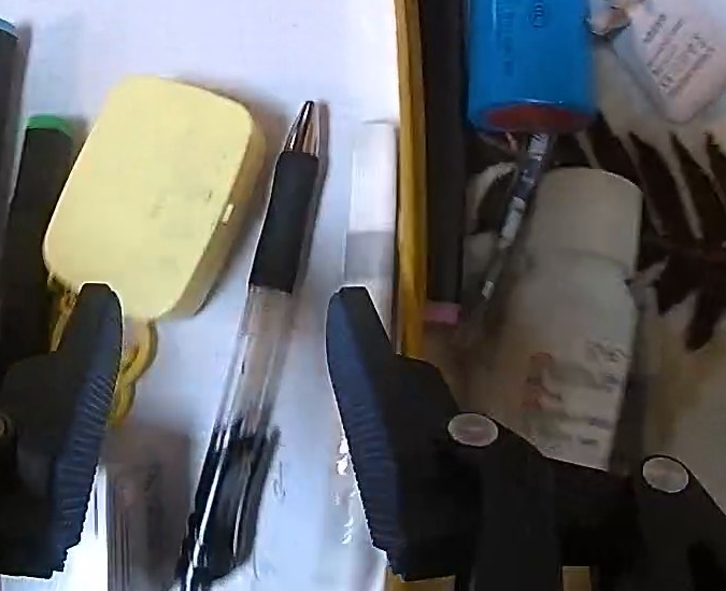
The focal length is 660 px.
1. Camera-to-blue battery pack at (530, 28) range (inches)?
6.6 in
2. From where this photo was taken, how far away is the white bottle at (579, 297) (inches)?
5.9 in
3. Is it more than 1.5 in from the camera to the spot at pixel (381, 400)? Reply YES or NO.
YES
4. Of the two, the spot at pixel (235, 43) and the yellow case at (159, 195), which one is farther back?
the spot at pixel (235, 43)
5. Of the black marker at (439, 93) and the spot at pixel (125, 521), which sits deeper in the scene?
the black marker at (439, 93)
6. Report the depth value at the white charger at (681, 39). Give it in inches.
6.2 in
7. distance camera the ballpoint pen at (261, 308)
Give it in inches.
6.7 in
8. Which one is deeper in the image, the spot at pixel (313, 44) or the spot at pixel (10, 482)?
the spot at pixel (313, 44)
